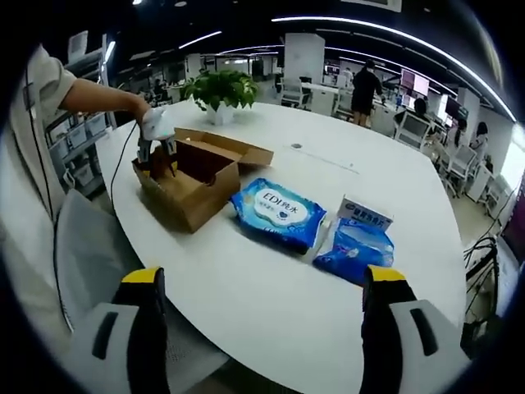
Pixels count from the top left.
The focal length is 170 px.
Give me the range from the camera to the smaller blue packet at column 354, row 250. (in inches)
9.3 inches
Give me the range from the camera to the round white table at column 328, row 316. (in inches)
7.9 inches
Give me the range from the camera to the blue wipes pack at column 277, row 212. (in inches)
12.7 inches
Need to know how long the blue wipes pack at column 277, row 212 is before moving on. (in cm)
17.3 centimeters
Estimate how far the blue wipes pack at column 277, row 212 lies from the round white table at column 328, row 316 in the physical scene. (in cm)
20.9 centimeters
